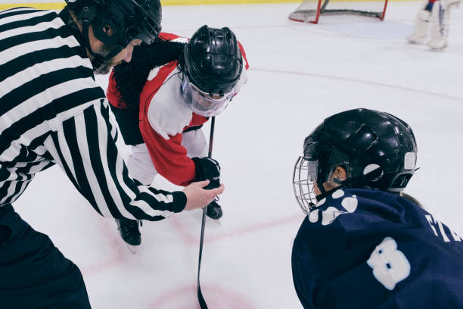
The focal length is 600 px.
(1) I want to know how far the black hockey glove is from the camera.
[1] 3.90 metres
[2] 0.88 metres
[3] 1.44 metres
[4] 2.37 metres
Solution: 4
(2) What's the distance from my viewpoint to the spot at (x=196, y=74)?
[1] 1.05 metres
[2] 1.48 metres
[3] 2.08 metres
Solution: 3
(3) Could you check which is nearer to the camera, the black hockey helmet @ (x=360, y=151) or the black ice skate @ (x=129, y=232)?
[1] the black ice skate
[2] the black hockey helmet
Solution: 2
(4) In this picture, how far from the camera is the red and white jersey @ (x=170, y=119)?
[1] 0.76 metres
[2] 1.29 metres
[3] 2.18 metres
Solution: 3
